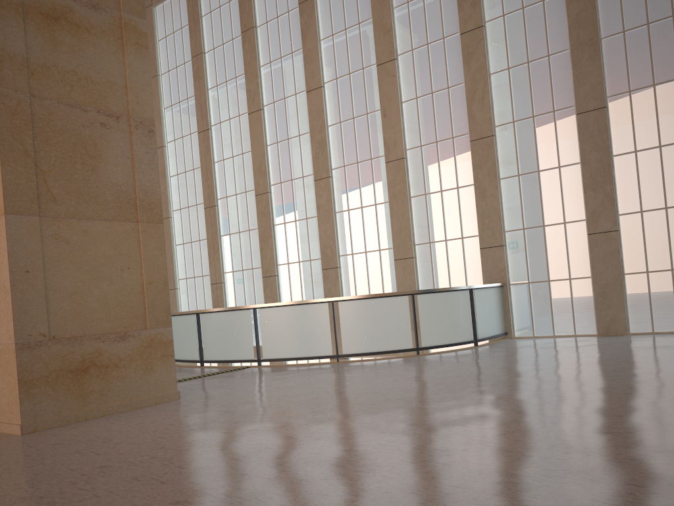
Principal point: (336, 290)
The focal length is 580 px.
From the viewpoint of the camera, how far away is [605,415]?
23.2ft

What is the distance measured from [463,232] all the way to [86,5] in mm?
12738

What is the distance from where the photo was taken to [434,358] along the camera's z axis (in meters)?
14.7

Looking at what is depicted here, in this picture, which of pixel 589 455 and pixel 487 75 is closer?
pixel 589 455

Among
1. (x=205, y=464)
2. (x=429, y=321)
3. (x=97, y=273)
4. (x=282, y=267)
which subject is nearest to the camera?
(x=205, y=464)

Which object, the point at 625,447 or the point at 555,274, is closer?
the point at 625,447

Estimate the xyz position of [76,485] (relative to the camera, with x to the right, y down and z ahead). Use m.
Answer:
(-2.71, 2.02, 6.06)

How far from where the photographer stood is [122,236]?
36.0ft

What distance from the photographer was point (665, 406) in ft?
23.8

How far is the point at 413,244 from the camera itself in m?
20.4

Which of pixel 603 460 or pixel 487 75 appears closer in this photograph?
pixel 603 460

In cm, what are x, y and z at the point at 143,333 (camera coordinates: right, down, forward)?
(-370, 80, 1112)

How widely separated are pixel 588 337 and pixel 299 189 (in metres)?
12.3

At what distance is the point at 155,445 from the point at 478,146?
48.2ft

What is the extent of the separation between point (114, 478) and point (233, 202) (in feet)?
67.8

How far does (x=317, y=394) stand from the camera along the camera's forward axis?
10609mm

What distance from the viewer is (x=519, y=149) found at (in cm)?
1808

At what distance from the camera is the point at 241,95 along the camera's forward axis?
25.3 meters

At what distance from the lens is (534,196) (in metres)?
17.9

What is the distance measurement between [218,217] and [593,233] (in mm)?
16089

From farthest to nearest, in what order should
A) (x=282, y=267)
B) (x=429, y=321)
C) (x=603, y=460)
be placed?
1. (x=282, y=267)
2. (x=429, y=321)
3. (x=603, y=460)

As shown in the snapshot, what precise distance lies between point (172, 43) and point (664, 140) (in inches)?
873

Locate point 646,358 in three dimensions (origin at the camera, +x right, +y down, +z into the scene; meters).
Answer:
(6.10, 1.33, 11.47)
